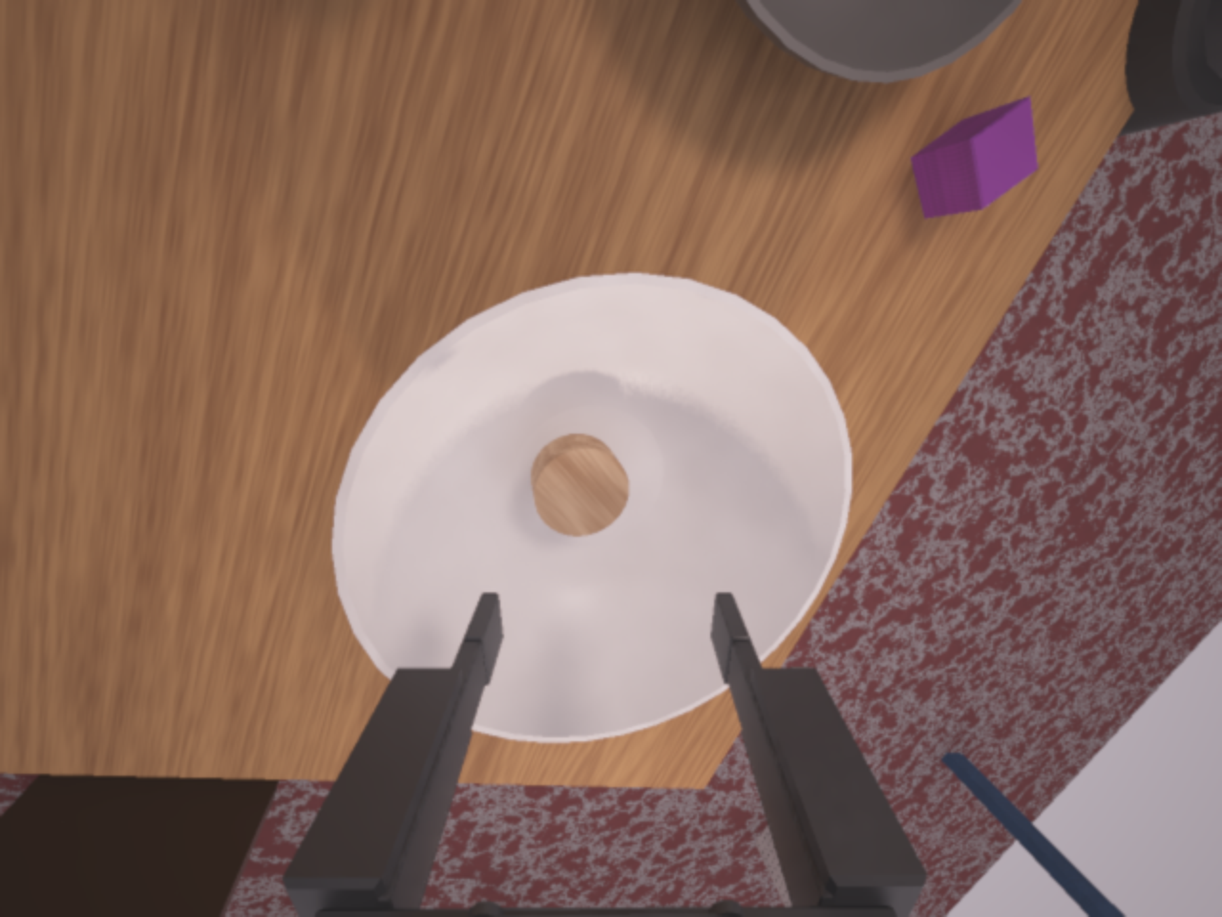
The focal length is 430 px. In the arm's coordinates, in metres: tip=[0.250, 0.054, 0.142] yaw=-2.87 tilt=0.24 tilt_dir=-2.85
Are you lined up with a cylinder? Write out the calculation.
Cylinder: at (579, 486)
Spot straight below the gripper: (571, 510)
Offset right in the picture ≈ 0.004 m
Offset up in the picture ≈ 0.012 m
Picture right, in the arm's axes = (cos(yaw), sin(yaw)) = (cos(-2.87), sin(-2.87)) = (-0.963, -0.268)
Picture up, in the arm's axes = (-sin(yaw), cos(yaw)) = (0.268, -0.963)
Move = offset right · picture right + offset up · picture up = 0.004 · (-0.963, -0.268) + 0.012 · (0.268, -0.963) = (-0.001, -0.013) m
Goal = tip + move = (0.250, 0.054) + (-0.001, -0.013) = (0.249, 0.041) m
Length of the move = √((-0.001)² + (-0.013)²) = 0.013 m
Lined up (within 0.02 m)? 0.013 < 0.02, so yes
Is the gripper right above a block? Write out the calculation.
Block: at (976, 161)
Spot straight below the gripper: (571, 510)
Offset right in the picture ≈ 0.179 m
Offset up in the picture ≈ 0.148 m
Picture right, in the arm's axes = (cos(yaw), sin(yaw)) = (cos(-2.87), sin(-2.87)) = (-0.963, -0.268)
Picture up, in the arm's axes = (-sin(yaw), cos(yaw)) = (0.268, -0.963)
Move = offset right · picture right + offset up · picture up = 0.179 · (-0.963, -0.268) + 0.148 · (0.268, -0.963) = (-0.133, -0.190) m
Goal = tip + move = (0.250, 0.054) + (-0.133, -0.190) = (0.117, -0.136) m
Length of the move = √((-0.133)² + (-0.190)²) = 0.232 m
Lined up (within 0.02 m)? 0.232 ≥ 0.02, so no
